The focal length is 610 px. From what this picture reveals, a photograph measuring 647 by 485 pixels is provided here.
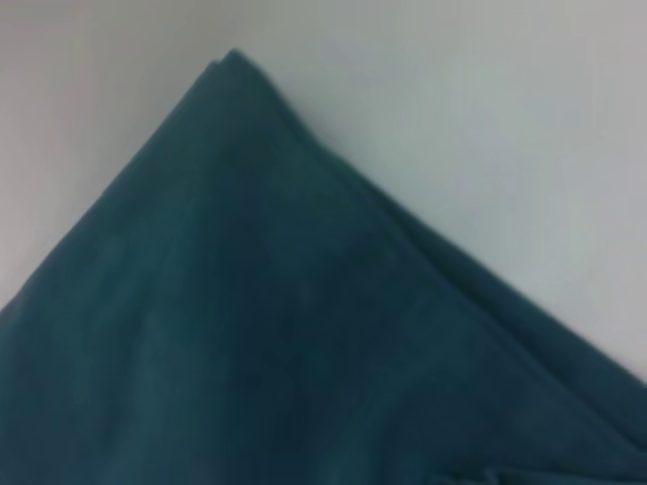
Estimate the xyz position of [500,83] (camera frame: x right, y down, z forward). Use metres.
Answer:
(0.070, -0.066, 0.255)

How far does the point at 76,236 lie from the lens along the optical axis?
9.01 inches

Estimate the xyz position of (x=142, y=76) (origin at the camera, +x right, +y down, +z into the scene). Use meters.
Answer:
(-0.074, -0.066, 0.244)

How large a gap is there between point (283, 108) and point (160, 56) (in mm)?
54

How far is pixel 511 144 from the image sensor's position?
24.9 cm

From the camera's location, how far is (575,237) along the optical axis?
243 mm

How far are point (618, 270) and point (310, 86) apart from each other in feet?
0.464

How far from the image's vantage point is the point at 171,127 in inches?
9.50

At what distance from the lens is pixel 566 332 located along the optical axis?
233 mm

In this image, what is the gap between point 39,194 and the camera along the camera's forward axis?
0.231 meters

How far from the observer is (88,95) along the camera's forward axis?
24.1 centimetres

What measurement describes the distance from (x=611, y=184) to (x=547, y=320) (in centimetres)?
6.3

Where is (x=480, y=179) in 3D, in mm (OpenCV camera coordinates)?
(60, -26, 245)

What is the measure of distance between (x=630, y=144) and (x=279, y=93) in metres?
0.145

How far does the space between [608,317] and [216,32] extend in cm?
19.1

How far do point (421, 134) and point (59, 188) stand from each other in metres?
0.141

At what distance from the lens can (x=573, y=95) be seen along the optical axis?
0.256 meters

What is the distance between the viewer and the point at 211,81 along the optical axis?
24.5cm
